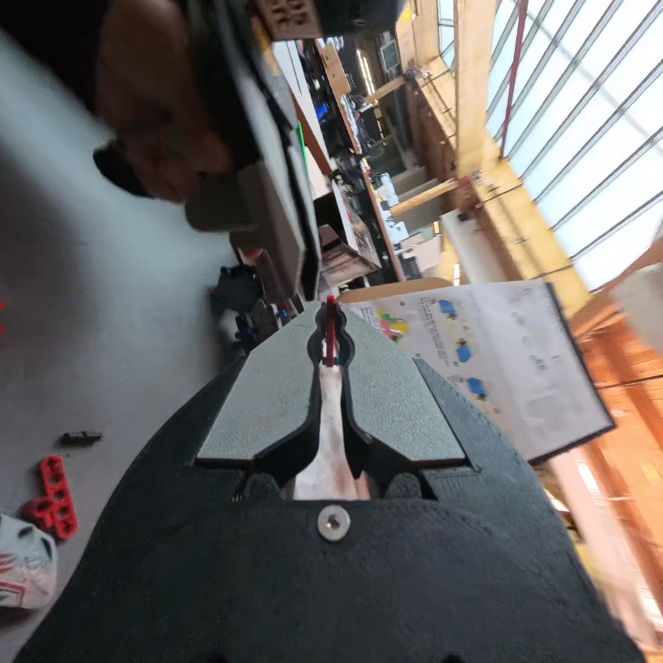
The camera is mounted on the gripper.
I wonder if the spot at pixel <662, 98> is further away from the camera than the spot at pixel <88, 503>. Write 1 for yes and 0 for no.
1
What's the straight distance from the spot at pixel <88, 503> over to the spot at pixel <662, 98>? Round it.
Around 595 centimeters, point to point.
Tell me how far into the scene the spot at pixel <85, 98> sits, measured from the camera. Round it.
I'd say 16 centimeters.
